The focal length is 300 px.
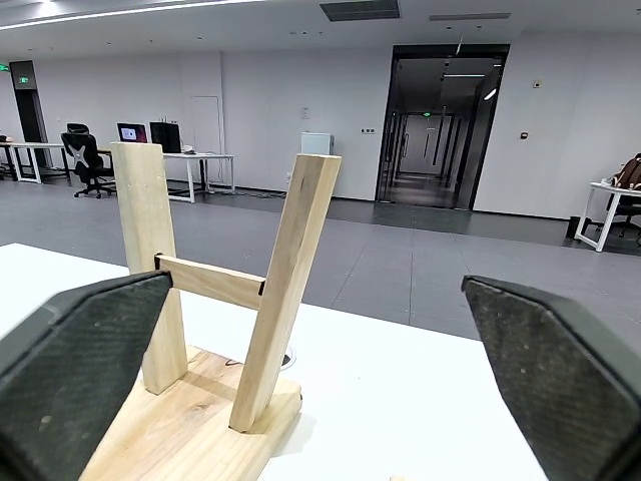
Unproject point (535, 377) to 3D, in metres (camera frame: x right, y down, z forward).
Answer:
(0.047, 0.025, 0.066)

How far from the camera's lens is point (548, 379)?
0.204 ft

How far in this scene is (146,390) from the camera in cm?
27.8

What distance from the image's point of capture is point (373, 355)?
377mm

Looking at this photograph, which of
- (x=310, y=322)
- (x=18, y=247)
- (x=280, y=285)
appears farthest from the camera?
(x=18, y=247)

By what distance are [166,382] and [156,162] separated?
197 millimetres

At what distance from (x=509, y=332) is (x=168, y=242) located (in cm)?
27.2

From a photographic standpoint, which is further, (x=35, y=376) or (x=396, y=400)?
(x=396, y=400)

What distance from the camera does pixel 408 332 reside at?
430 mm

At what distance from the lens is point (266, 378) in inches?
9.21

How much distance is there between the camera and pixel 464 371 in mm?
360

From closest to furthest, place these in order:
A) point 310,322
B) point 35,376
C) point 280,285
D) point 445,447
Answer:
point 35,376, point 280,285, point 445,447, point 310,322

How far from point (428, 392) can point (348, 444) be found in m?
0.11

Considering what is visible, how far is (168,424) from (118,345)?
0.734ft

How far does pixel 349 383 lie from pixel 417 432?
8.0 cm

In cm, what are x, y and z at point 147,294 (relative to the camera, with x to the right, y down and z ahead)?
(-4.5, 0.9, 8.0)

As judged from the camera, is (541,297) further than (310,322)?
No

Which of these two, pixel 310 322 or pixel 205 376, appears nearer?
pixel 205 376

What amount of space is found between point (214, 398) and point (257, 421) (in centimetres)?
5.0

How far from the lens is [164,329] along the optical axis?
0.27 meters

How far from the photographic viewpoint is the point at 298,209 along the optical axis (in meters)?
0.19

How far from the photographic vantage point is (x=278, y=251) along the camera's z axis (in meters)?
0.20

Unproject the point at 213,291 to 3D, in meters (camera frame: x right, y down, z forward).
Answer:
(-0.084, 0.025, 0.242)
